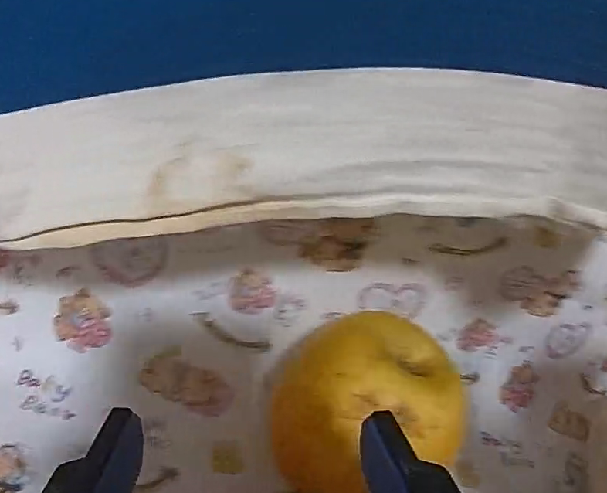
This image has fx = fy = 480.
Question: What's the z-distance of point <249, 474> from the camera (cm)? Digits only.
Answer: 19.9

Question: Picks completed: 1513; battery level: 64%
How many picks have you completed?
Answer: 1513 picks

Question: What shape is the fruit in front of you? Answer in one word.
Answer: Round

Question: I'd like the distance from the camera to point <497, 297>. [cm] Digits only.
Answer: 24.3

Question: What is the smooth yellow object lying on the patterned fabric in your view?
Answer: It is a yellow fruit that looks like an apple.

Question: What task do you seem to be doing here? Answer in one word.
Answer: Grasping

Question: Which lies at the greater depth: point <467, 348> or the big yellow apple seen at <355, 398>?
Answer: point <467, 348>

